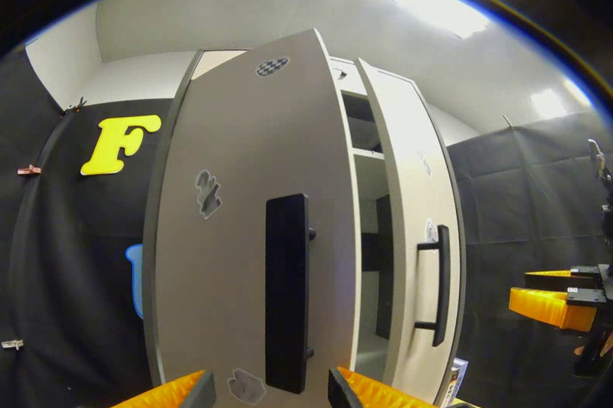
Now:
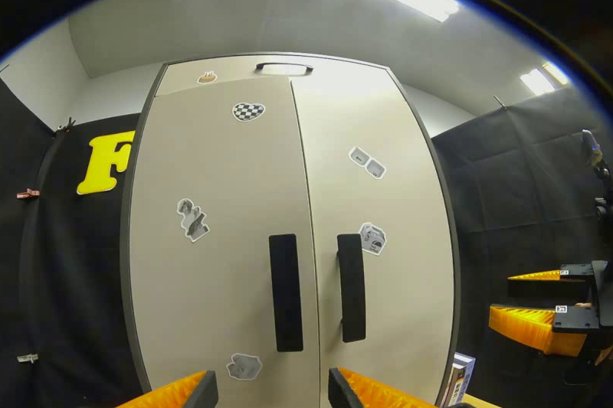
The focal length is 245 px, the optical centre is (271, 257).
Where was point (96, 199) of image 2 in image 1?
[100, 181]
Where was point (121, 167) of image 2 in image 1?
[130, 150]
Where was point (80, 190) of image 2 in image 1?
[84, 170]
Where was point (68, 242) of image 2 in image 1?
[66, 223]
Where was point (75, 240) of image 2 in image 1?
[73, 222]
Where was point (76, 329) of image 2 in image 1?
[65, 316]
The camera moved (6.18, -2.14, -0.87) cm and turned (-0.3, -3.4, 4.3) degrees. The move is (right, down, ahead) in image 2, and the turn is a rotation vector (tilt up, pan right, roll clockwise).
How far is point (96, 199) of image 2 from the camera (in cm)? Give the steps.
Match in image 1: (100, 181)
Lens distortion: too large to triangulate
Estimated depth ≈ 71.1 cm
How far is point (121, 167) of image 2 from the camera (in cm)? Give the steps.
Match in image 1: (130, 150)
Lens distortion: too large to triangulate
Estimated depth ≈ 74.2 cm
